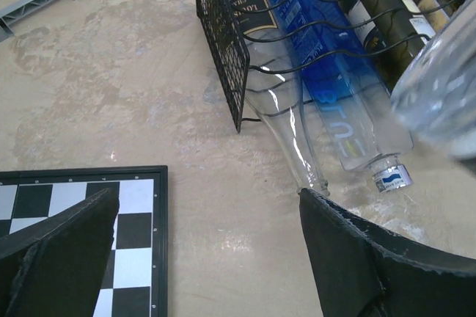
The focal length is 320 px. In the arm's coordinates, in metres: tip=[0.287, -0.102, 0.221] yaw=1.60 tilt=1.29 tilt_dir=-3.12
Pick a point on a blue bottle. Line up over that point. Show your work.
Blue bottle: pixel (332, 75)
Where the gripper would land: (207, 252)
Gap right in the image ≈ 0.132 m
Gap up in the image ≈ 0.177 m
Image right, in the arm's axes = (cos(yaw), sin(yaw)) = (cos(1.60), sin(1.60)) = (-0.029, 1.000)
Image up, in the arm's axes = (-sin(yaw), cos(yaw)) = (-1.000, -0.029)
Move = gap right × image right + gap up × image up = 0.132 × (-0.029, 1.000) + 0.177 × (-1.000, -0.029) = (-0.181, 0.127) m
Target = tip + move = (0.287, -0.102) + (-0.181, 0.127) = (0.106, 0.025) m
Distance to move = √((-0.181)² + 0.127²) = 0.221 m
Already lined up (within 0.02 m)? 0.221 ≥ 0.02, so no
